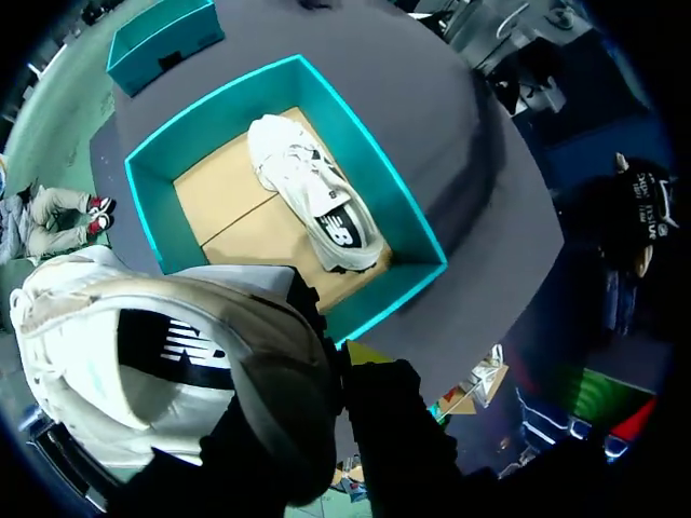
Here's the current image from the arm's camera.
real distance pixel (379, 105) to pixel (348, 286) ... 37 centimeters
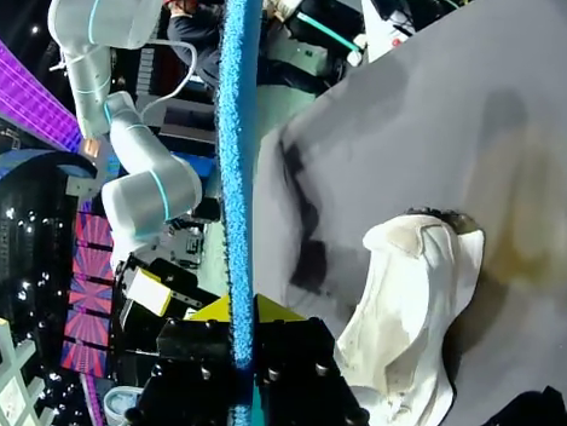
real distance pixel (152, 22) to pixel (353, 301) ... 53 centimeters
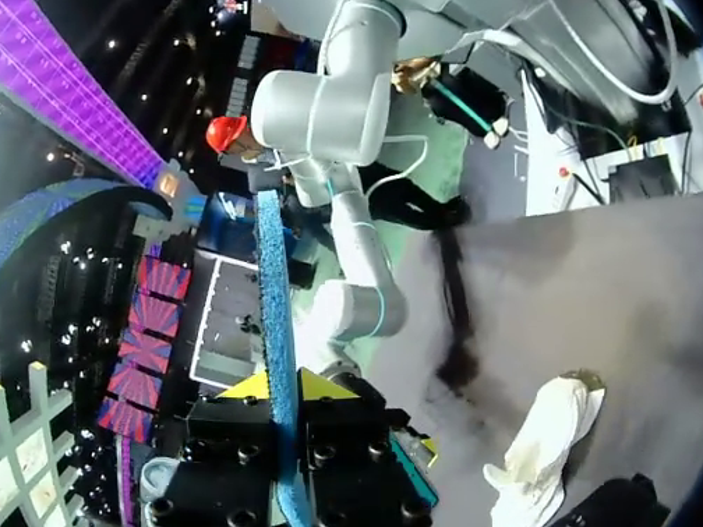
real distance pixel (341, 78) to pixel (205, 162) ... 657 centimeters
